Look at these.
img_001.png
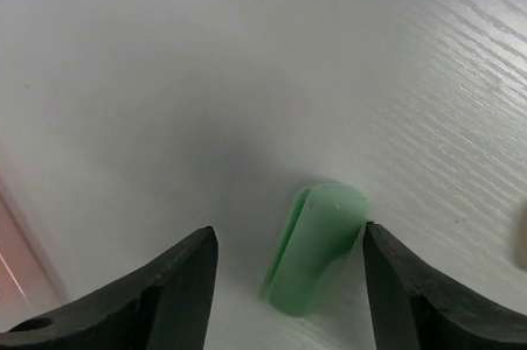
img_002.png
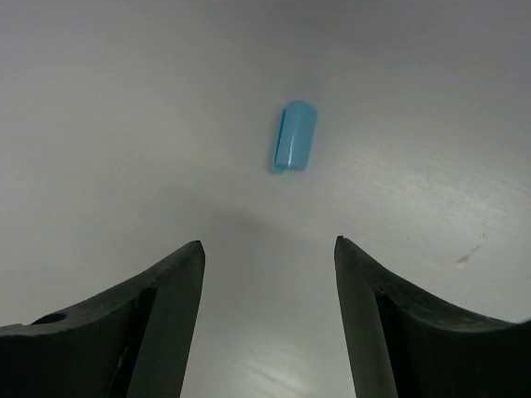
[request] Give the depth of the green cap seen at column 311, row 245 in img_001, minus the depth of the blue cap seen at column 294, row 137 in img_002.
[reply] -7.8 centimetres
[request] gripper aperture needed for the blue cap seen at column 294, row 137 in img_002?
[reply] 2.2 centimetres
